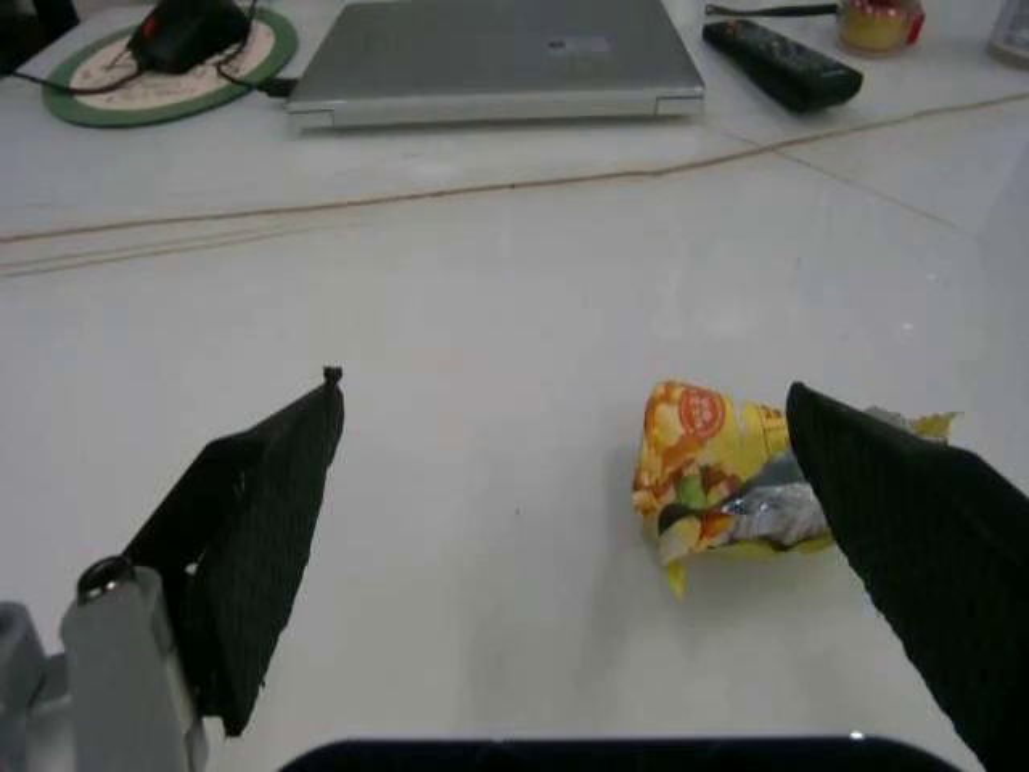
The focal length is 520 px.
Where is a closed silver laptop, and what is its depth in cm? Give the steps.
Pixel: (500, 58)
Opposite edges: (306, 67), (688, 53)
Apparent size = sqrt((688 - 306)**2 + (67 - 53)**2) = 382 px
Physical size ~ 31.0 cm
Distance = focal length * physical size / apparent size = 520 * 31.0 / 382 = 42.2 cm
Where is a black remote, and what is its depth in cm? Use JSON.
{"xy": [788, 61], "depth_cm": 39.4}
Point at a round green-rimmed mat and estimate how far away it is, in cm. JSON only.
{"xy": [132, 97], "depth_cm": 44.6}
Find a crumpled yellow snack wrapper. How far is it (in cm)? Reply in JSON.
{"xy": [716, 473], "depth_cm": 18.3}
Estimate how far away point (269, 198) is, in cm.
35.2
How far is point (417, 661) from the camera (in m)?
0.185
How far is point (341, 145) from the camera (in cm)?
38.8
